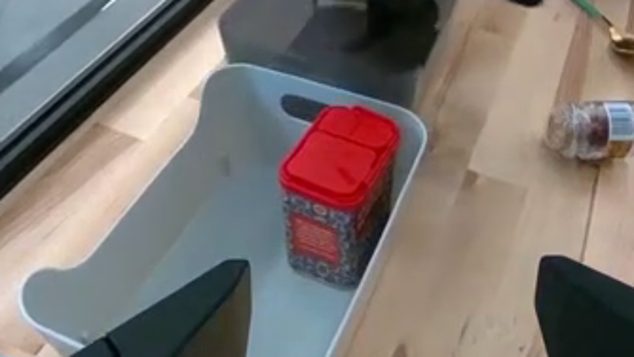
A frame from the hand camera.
| the red-lidded jar at pixel (336, 192) left or right of hand | left |
| axial distance tip to the red-lidded jar at pixel (336, 192) | 18.5 cm |
| end effector to the white bin at pixel (215, 152) axial | 28.3 cm |
